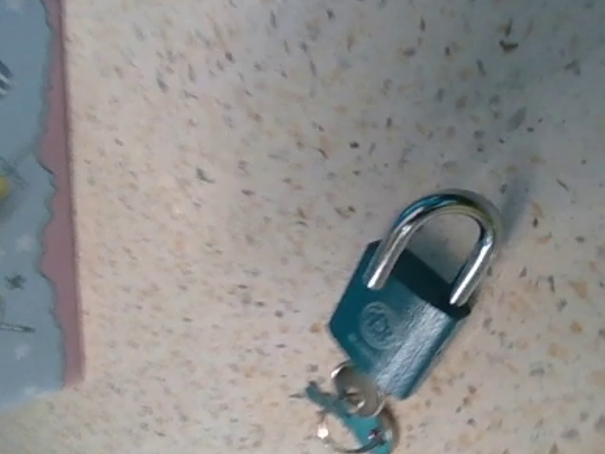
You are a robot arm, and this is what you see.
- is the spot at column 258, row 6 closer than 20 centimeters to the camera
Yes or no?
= yes
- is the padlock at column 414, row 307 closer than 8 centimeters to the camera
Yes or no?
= no
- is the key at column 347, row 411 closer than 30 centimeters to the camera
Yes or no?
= yes
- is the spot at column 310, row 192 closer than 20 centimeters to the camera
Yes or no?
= yes
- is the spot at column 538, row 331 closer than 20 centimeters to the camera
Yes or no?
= yes
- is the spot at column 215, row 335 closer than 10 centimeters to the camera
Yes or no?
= no
